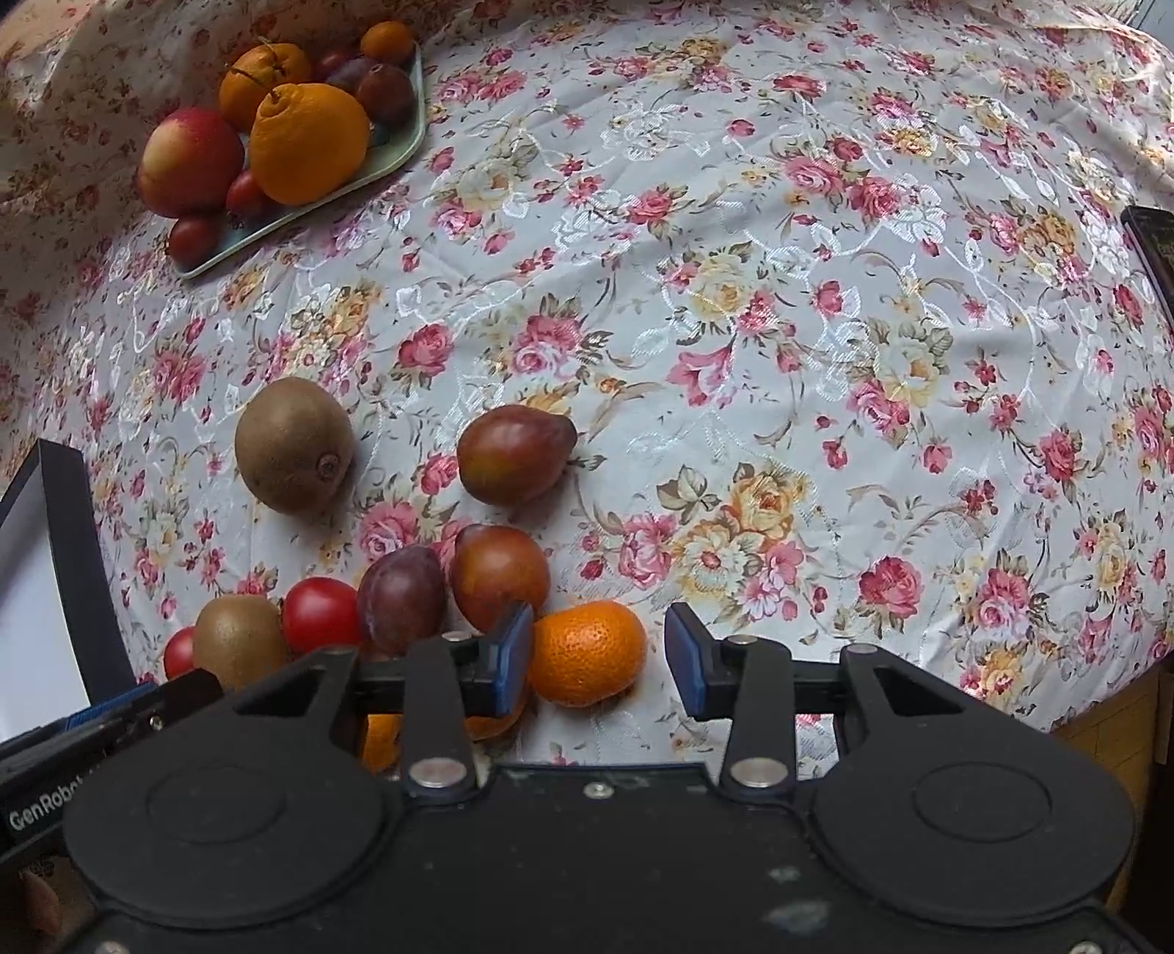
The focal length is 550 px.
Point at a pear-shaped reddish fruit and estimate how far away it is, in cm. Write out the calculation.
Location: (511, 455)
Edges: (458, 442), (563, 469)
Size in pixels = √((563 - 458)² + (469 - 442)²) = 108 px
Real size ≈ 3.7 cm
Depth = focal length · real size / size in pixels = 550 · 3.7 / 108 = 18.8 cm
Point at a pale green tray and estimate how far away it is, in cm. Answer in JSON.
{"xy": [385, 157], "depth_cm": 24.1}
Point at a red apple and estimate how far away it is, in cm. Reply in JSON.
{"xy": [193, 157], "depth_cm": 20.6}
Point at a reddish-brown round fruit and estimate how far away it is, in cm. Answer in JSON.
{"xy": [193, 240], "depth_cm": 23.4}
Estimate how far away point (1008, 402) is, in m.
0.183
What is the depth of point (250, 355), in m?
0.233
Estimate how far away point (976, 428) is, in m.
0.185
